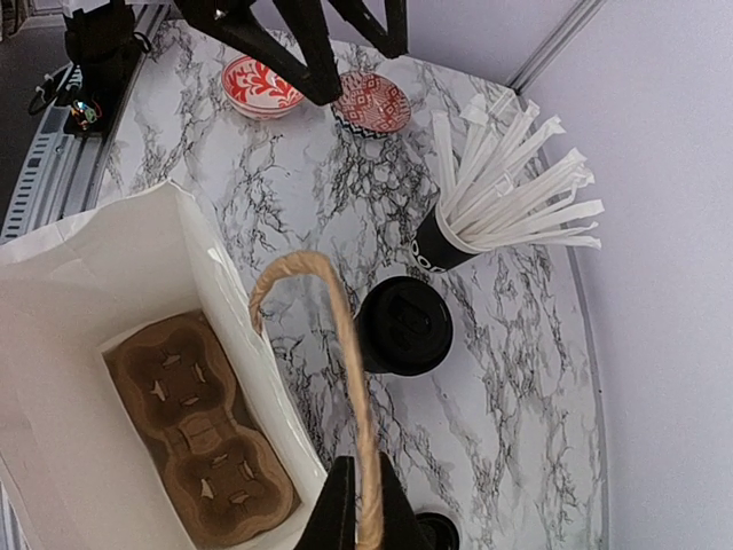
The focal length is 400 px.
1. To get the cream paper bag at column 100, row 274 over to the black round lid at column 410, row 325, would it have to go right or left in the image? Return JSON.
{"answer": "right"}
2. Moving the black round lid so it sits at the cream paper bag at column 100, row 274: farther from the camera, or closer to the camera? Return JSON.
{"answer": "closer"}
